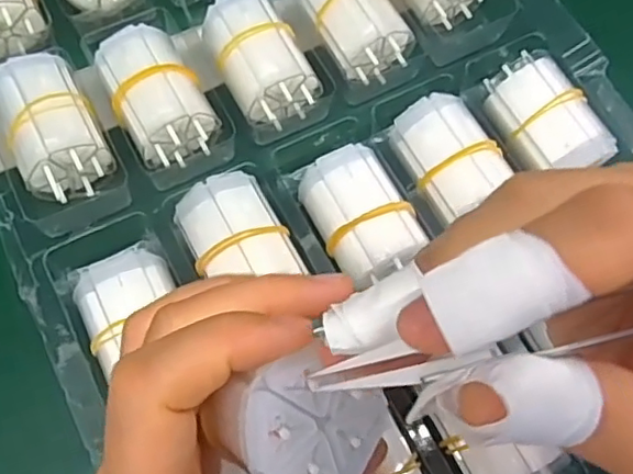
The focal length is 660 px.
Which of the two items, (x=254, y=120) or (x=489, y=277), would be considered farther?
(x=254, y=120)

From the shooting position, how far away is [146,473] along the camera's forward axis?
0.138m

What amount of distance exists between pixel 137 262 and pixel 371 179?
103 mm

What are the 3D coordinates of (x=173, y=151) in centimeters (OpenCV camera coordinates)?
(-6.6, -3.9, 30.3)

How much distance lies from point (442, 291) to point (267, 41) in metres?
0.215

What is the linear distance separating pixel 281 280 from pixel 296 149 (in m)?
0.161

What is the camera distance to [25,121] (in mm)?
282

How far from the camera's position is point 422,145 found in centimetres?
29.3

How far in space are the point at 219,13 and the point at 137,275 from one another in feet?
0.436

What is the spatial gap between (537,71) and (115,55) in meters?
0.193

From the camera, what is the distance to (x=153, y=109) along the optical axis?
0.288 m

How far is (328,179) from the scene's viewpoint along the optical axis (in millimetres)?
281

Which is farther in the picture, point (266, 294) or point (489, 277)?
point (266, 294)

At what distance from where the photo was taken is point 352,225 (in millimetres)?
274

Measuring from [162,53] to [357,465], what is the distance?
0.219 m

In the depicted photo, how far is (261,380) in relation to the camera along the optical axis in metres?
0.153

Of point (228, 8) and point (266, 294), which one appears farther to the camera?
point (228, 8)

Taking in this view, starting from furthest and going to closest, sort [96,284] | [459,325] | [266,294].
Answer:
[96,284]
[266,294]
[459,325]

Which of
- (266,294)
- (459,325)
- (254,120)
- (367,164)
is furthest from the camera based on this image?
(254,120)

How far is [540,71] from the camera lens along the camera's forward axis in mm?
301

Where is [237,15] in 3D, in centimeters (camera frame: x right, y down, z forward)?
(-3.7, -10.4, 30.8)

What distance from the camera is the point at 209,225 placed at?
0.273m

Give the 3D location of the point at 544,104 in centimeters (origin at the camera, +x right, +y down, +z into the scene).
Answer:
(10.3, -6.0, 29.8)
